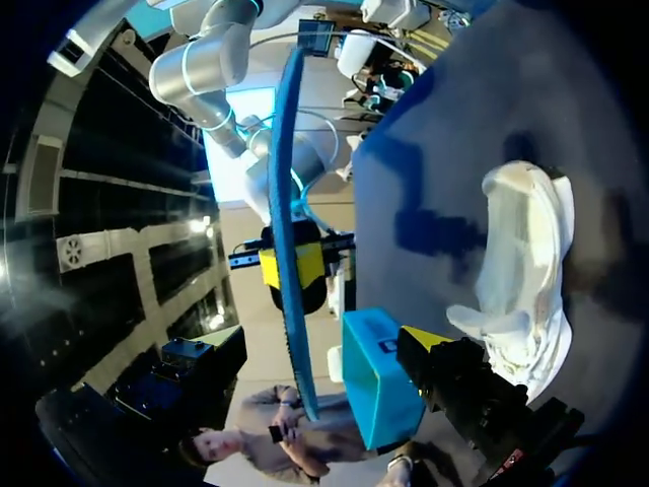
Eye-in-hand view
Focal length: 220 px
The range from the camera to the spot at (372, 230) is 0.78 m.
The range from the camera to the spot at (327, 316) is 2.70 m.
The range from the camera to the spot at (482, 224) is 0.27 m.
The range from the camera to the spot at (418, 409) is 0.38 m.
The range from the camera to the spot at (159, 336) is 3.64 m.
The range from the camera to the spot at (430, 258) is 0.42 m.
